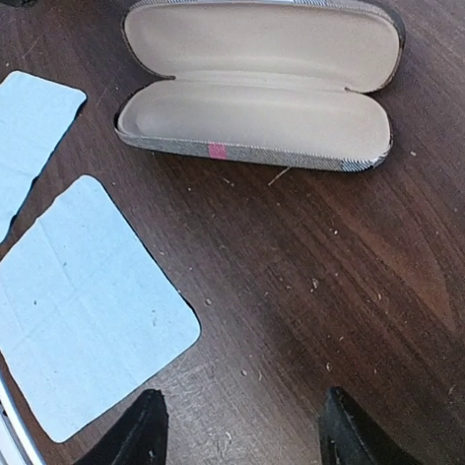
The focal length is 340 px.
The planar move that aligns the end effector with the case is 1 inch right and 4 inches up.
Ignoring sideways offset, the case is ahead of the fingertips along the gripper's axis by 6 inches.
